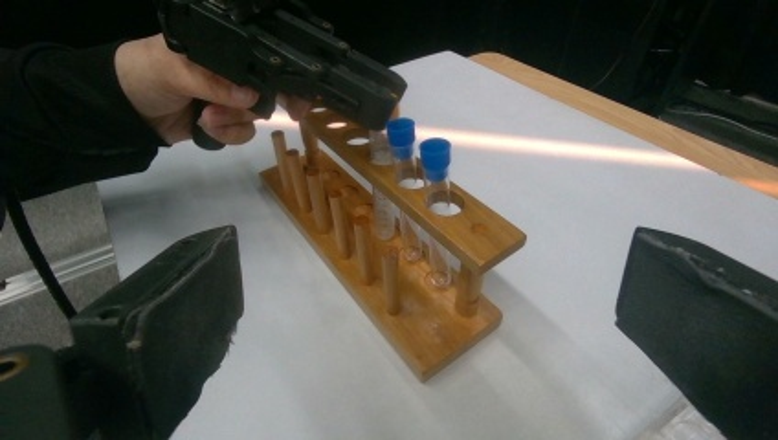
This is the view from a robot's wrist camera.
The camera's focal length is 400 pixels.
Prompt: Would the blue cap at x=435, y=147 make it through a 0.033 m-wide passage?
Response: Yes

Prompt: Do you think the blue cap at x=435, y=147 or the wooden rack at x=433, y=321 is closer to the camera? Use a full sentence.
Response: In this photo, of the blue cap at x=435, y=147 and the wooden rack at x=433, y=321, the one closer to the camera is the blue cap.

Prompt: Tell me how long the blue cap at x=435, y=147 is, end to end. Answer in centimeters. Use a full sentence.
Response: The true length of the blue cap at x=435, y=147, not its pixel size, is 2.2 cm.

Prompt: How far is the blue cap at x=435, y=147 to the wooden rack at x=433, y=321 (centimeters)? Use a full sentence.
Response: A straight line from the blue cap at x=435, y=147 to the wooden rack at x=433, y=321 would be 11.2 cm long.

